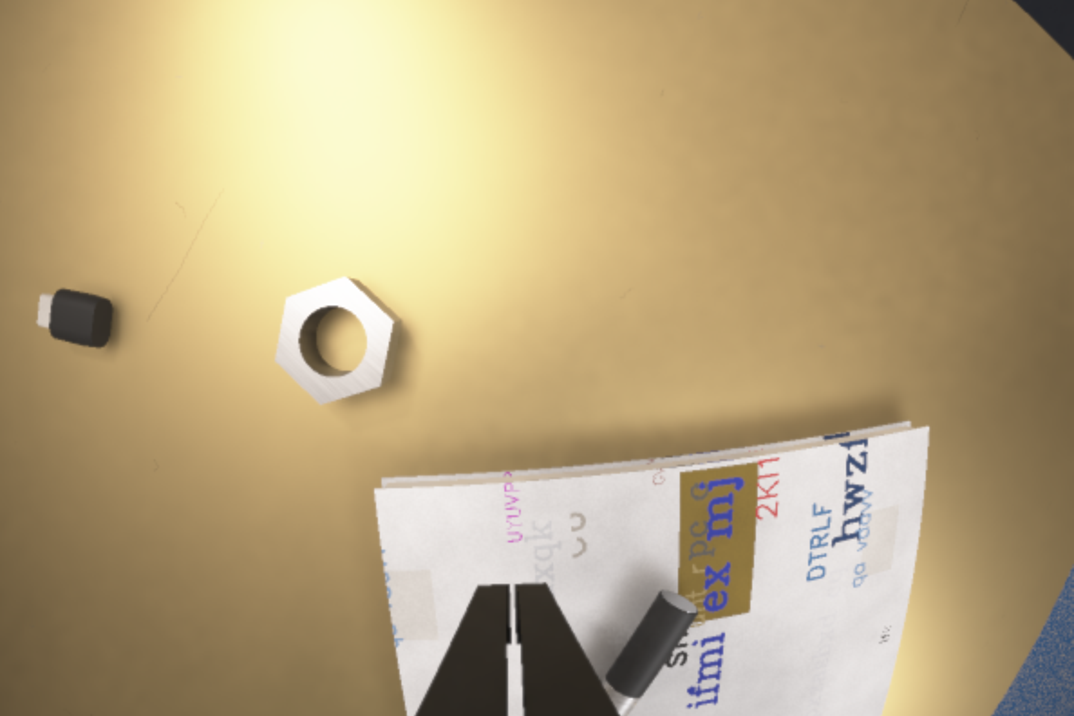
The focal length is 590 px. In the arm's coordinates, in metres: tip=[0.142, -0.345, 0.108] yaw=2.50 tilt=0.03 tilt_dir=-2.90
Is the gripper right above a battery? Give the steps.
Battery: pixel (648, 650)
Going straight down, the gripper lands at: (506, 513)
Gap right in the image: about 0.042 m
Gap up in the image: about -0.044 m
Image right, in the arm's axes = (cos(yaw), sin(yaw)) = (cos(2.50), sin(2.50)) = (-0.801, 0.598)
Image up, in the arm's axes = (-sin(yaw), cos(yaw)) = (-0.598, -0.801)
Move = gap right * image right + gap up * image up = 0.042 * (-0.801, 0.598) + (-0.044) * (-0.598, -0.801) = (-0.007, 0.060) m
Goal = tip + move = (0.142, -0.345) + (-0.007, 0.060) = (0.135, -0.285) m
Length of the move = sqrt((-0.007)^2 + 0.060^2) = 0.060 m
Lined up (within 0.02 m)? 0.060 >= 0.02, so no
